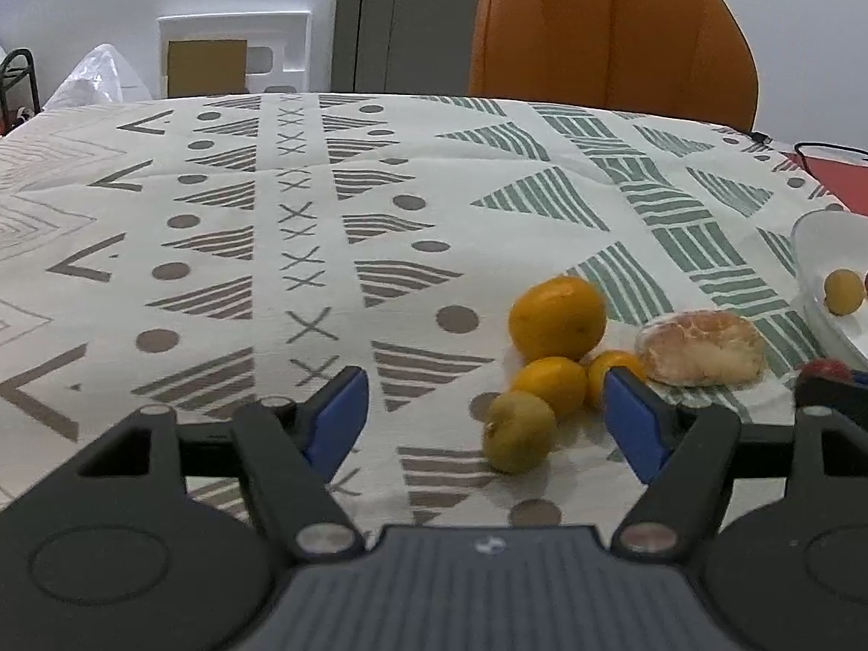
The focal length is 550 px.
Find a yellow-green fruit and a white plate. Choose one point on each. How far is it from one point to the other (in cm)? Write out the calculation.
Yellow-green fruit: at (520, 424), depth ≈ 17.1 cm
White plate: at (829, 240), depth ≈ 30.2 cm
Gap in the image plane ≈ 21.4 cm
Depth gap = 30.2 - 17.1 = 13.1 cm
Total distance = √(gap in the image plane² + depth gap²) = √(21.4² + 13.1²) = 25.1 cm
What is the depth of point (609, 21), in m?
0.722
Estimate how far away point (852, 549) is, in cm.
4.9
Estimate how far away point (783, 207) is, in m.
0.388
